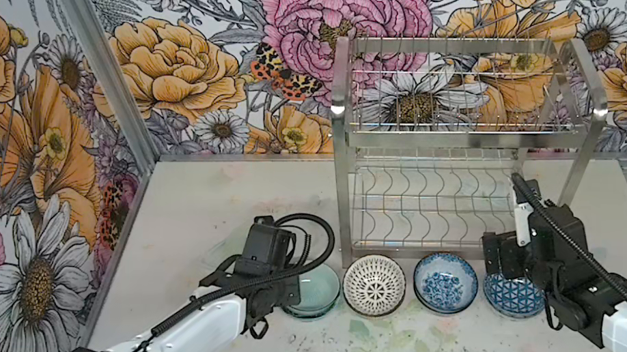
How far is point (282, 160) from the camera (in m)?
1.239
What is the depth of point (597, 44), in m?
1.052
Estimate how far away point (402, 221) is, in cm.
107.5
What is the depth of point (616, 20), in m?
1.016
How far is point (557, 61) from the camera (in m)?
0.895
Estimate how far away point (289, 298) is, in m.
0.832
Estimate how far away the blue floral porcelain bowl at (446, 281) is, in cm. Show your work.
Edges: (423, 258), (469, 304)
True size ≈ 11.7 cm
Size in the image = √((469 − 423)² + (304 − 258)²) = 65 px
Focal length ≈ 520 px
Distance = focal length × true size / size in the image = 520 × 11.7 / 65 = 93.6 cm
